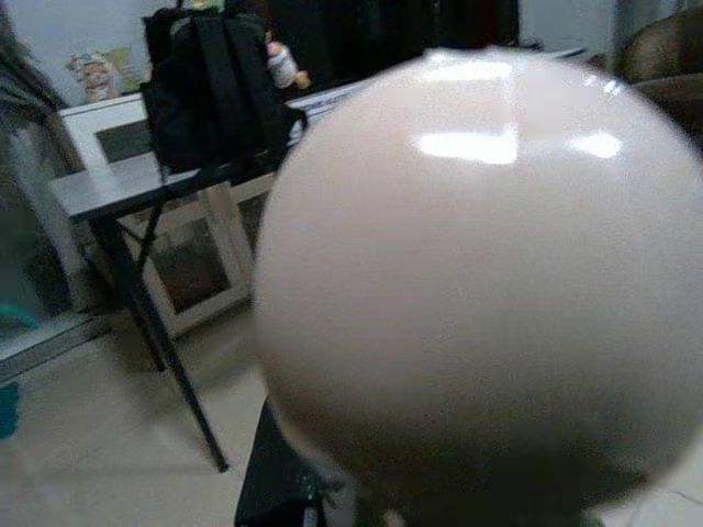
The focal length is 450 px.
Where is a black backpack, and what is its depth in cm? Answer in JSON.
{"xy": [215, 109], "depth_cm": 74.1}
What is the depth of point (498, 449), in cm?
6.4
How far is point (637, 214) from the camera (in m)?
0.061
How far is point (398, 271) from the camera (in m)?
0.062
